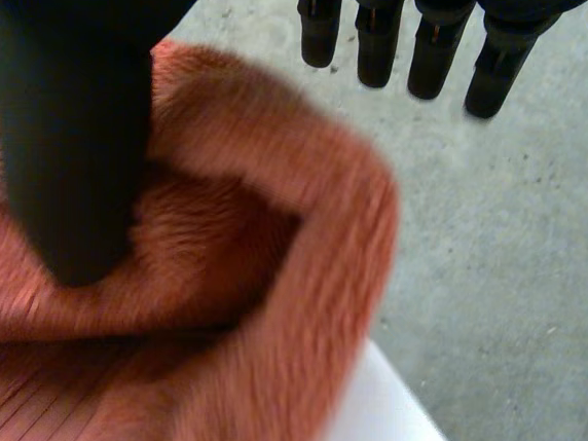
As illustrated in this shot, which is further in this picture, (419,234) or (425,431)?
(419,234)

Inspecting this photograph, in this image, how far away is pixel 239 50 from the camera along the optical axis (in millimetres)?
453

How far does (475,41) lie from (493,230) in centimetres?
24.4

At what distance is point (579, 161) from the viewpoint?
546 mm

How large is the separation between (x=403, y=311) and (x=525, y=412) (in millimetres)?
287

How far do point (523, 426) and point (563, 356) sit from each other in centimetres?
12.9

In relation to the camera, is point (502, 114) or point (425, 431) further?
point (502, 114)

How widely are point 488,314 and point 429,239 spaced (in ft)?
0.505

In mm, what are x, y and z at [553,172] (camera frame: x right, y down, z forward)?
(354, -66, 543)

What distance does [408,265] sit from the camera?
537mm

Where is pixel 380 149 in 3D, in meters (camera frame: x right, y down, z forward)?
(0.107, -0.087, 0.499)

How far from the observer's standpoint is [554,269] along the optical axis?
0.575m

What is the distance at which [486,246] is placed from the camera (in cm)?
55.0

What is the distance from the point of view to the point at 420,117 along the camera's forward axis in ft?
1.639

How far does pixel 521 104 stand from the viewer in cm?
51.6

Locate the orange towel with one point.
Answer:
(233, 314)

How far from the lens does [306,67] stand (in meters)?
0.467
